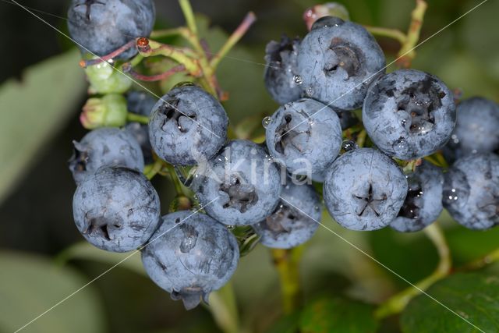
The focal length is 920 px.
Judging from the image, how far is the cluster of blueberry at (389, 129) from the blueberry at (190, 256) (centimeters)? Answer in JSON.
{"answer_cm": 3}
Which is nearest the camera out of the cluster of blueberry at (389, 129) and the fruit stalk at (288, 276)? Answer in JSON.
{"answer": "cluster of blueberry"}
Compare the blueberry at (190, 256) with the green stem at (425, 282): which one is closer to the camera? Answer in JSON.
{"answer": "blueberry"}
